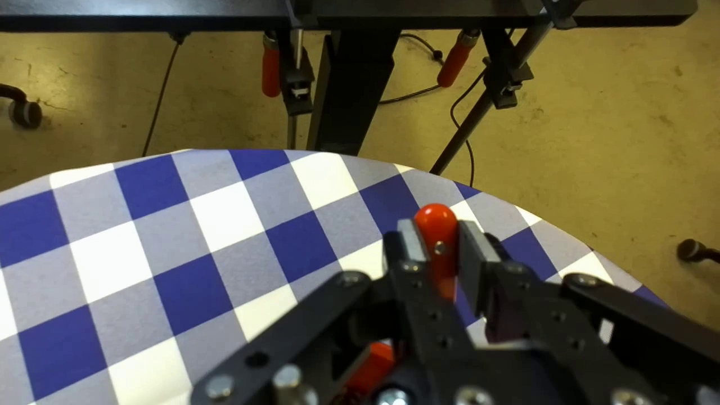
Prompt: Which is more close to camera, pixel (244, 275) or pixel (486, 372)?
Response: pixel (486, 372)

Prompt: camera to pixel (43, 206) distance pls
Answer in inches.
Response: 11.1

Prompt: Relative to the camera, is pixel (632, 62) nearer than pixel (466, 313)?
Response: nope

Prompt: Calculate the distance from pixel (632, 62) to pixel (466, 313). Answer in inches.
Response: 70.1

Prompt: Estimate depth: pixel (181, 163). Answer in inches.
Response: 12.3

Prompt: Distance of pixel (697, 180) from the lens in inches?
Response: 57.8

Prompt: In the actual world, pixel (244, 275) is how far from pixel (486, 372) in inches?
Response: 9.3

